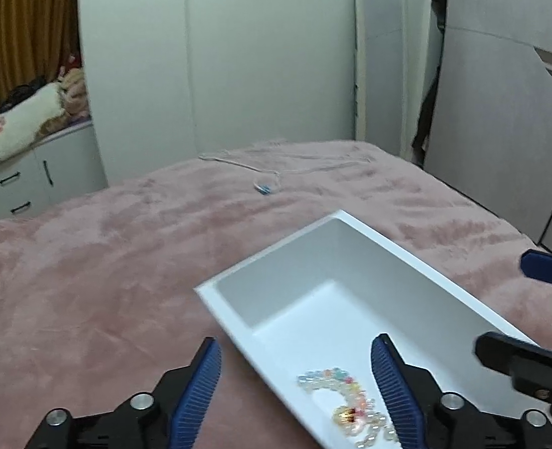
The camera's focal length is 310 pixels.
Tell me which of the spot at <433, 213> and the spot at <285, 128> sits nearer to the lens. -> The spot at <433, 213>
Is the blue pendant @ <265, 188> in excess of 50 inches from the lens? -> No
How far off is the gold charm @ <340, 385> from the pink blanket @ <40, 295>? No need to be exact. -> 17 inches
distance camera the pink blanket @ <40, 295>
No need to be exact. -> 14 inches
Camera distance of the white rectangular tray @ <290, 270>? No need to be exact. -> 13 inches
